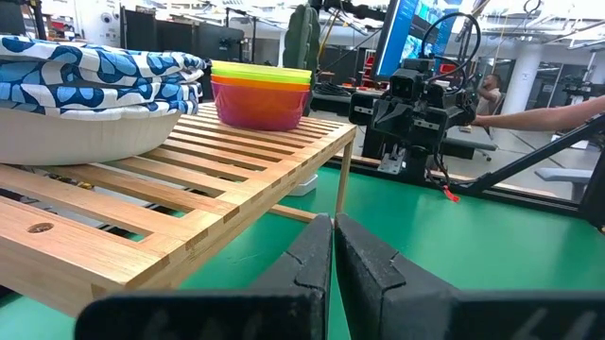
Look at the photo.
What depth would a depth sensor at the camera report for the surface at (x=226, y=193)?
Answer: 0.181 meters
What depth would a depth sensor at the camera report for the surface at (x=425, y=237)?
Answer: 0.510 meters
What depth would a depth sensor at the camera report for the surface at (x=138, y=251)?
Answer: 0.119 meters
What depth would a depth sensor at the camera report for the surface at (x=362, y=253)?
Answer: 0.074 meters
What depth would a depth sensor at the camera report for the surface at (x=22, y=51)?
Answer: 0.149 meters
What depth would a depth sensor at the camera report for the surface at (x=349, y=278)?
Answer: 0.082 meters
